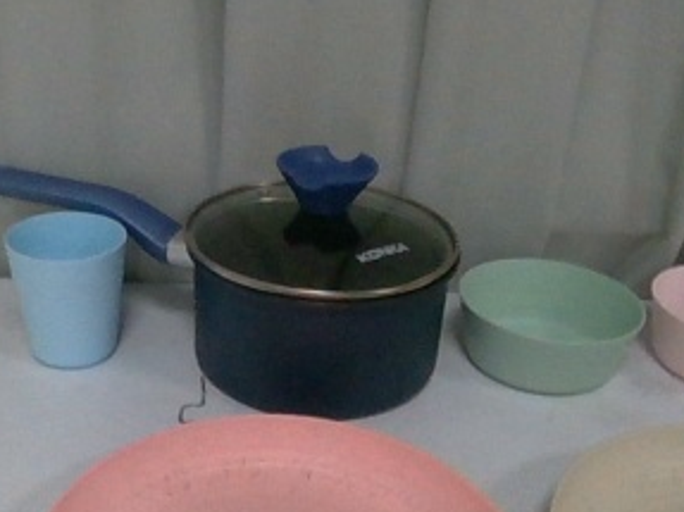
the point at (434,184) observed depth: 67.7 cm
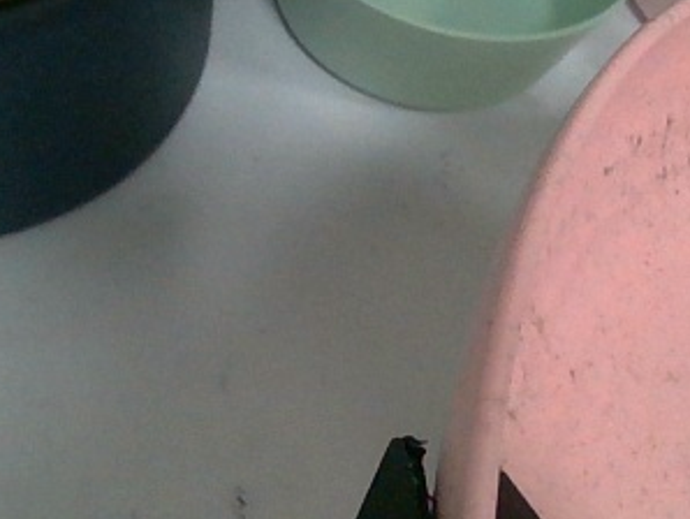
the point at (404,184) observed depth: 27.6 cm
